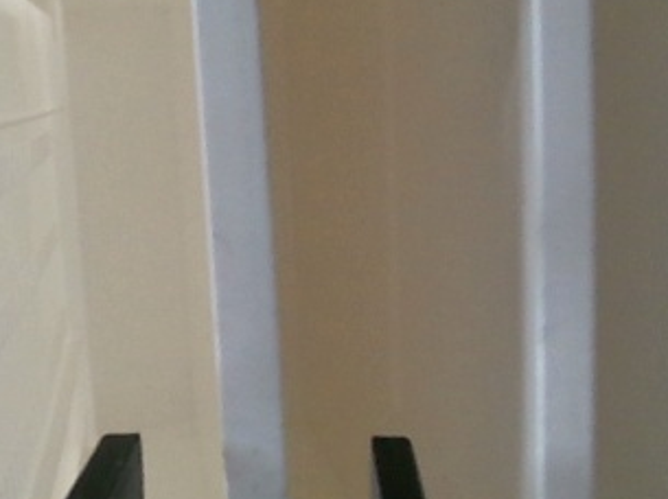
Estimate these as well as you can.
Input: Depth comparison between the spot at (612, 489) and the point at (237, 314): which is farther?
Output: The spot at (612, 489).
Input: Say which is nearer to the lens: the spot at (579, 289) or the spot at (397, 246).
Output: The spot at (579, 289).
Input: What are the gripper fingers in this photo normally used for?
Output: Grasping and holding things
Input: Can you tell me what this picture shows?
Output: It shows a blurry close-up of beige and brown surfaces divided by two pale grey strips, with two dark gripper fingers at the bottom edge.
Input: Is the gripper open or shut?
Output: The gripper is open.
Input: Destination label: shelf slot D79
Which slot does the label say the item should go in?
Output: Slot D79
